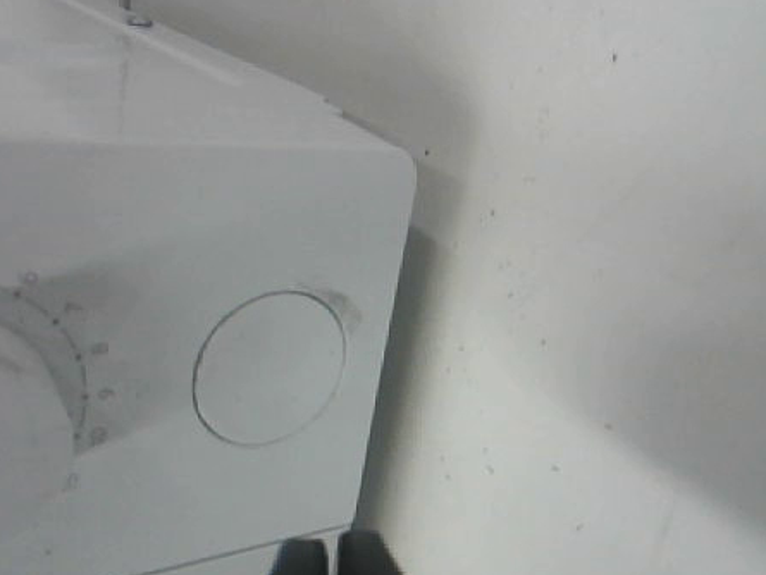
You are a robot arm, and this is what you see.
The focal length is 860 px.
Query: I'm curious how wide the round button is. Answer in cm.
Result: 3.4
Query: Estimate depth: the round button. Answer in cm.
Result: 17.5
